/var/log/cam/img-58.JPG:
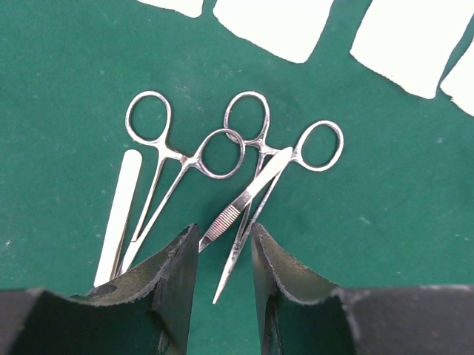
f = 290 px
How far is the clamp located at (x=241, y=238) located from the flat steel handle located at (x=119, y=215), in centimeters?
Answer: Approx. 7.1 centimeters
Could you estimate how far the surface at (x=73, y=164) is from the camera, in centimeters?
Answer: Approx. 15.7 centimeters
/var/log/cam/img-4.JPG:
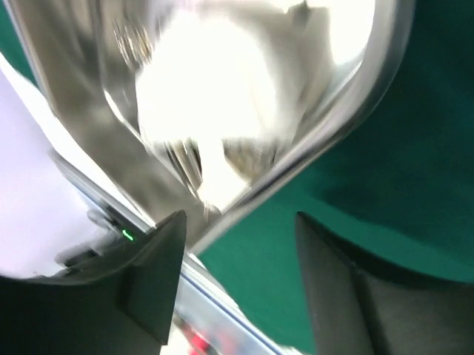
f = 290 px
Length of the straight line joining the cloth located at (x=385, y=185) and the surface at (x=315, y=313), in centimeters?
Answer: Approx. 6.0 centimeters
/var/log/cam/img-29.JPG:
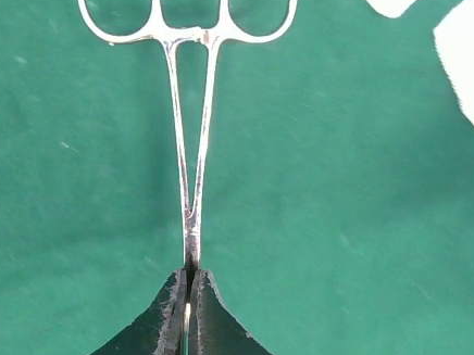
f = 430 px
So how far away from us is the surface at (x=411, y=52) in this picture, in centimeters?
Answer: Approx. 17.1 centimeters
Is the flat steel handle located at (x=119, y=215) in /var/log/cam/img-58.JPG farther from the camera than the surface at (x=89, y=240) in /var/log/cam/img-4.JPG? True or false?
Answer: False
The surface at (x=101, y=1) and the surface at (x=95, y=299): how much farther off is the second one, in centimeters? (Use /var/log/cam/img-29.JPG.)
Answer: Approx. 4.0 centimeters
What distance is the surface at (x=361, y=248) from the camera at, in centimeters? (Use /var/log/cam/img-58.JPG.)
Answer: Approx. 17.4 centimeters
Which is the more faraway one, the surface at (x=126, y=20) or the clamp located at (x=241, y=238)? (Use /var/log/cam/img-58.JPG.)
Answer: The clamp located at (x=241, y=238)
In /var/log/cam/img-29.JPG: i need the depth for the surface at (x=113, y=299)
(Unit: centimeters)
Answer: Approx. 18.1 centimeters
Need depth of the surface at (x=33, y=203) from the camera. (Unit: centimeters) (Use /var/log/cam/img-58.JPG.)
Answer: Approx. 16.1 centimeters
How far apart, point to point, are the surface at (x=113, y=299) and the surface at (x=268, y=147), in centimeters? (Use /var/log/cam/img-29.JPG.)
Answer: Approx. 9.4 centimeters
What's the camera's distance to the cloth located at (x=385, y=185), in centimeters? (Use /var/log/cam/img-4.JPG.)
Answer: Approx. 12.2 centimeters
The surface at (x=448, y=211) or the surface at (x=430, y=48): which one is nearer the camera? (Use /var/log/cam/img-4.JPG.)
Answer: The surface at (x=430, y=48)
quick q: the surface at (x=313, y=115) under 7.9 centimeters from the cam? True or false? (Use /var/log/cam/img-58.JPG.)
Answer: False
